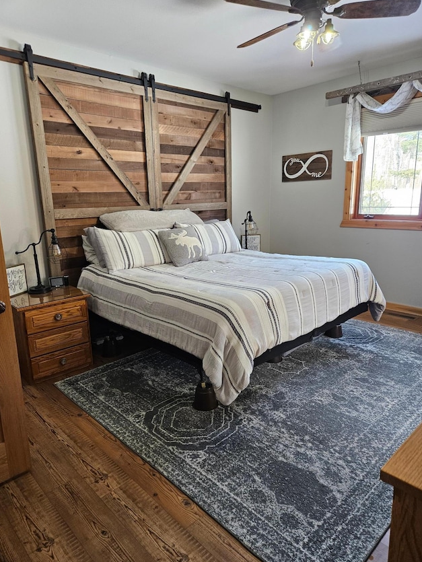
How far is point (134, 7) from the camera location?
8.48 feet

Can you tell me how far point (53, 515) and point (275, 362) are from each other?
1854mm

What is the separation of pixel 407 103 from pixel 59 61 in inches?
132

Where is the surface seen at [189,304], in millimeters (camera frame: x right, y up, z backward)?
(-134, -147, -2327)

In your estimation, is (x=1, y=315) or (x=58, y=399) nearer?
(x=1, y=315)

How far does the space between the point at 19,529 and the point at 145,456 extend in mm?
611

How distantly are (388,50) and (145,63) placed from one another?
7.71 ft

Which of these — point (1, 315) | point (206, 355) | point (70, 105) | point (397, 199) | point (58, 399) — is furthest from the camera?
point (397, 199)

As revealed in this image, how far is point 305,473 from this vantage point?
5.90 feet

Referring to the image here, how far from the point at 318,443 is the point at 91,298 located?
2093mm

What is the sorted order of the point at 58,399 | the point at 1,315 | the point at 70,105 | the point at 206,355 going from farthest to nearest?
the point at 70,105 > the point at 58,399 > the point at 206,355 > the point at 1,315

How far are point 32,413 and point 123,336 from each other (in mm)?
1249

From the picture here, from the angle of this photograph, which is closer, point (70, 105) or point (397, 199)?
point (70, 105)

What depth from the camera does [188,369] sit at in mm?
2912

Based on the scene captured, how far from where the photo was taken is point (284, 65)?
3878 millimetres

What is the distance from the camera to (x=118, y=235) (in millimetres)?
3337

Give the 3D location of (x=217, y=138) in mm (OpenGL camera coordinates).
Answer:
(82, 1735, -4545)

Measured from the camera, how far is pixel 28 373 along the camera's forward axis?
8.92 feet

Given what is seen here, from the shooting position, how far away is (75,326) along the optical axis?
2.89 m

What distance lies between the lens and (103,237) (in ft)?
10.7

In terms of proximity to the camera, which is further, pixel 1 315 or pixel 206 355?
pixel 206 355

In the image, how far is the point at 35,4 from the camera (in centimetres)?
252

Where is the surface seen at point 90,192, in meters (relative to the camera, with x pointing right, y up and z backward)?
(-1.16, 0.85, -3.58)
